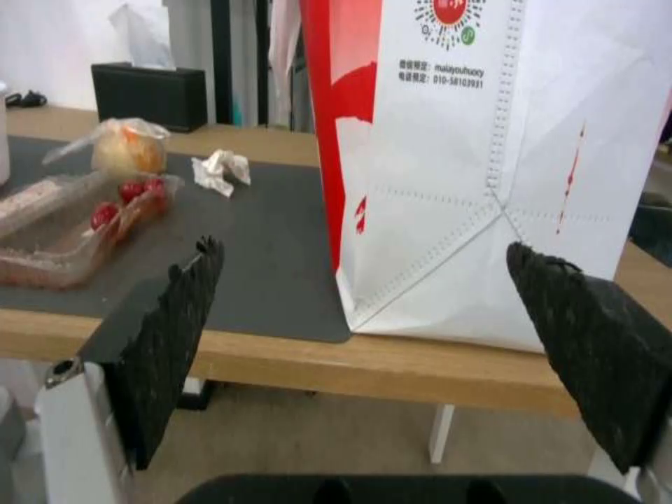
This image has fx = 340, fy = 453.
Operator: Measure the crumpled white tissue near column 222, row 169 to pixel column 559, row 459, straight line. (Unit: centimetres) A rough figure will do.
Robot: 141 centimeters.
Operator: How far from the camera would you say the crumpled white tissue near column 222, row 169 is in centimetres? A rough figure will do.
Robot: 50 centimeters.
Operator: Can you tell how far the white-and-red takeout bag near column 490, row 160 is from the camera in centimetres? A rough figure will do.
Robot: 24 centimeters.
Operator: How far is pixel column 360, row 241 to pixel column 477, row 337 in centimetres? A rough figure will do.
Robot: 12 centimeters.
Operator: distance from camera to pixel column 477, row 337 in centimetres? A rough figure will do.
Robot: 29 centimeters.
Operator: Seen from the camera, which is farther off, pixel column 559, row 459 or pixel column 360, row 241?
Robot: Pixel column 559, row 459.
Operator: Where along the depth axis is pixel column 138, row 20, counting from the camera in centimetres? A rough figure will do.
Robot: 73 centimeters.
